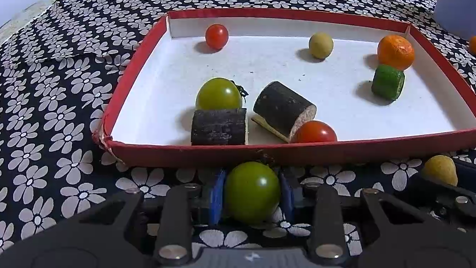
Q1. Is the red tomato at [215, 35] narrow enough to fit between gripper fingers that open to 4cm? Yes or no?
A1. Yes

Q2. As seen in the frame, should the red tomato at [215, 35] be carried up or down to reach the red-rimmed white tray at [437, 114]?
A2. down

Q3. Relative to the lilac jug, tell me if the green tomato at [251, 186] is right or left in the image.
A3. left

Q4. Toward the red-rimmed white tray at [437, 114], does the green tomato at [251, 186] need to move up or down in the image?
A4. up

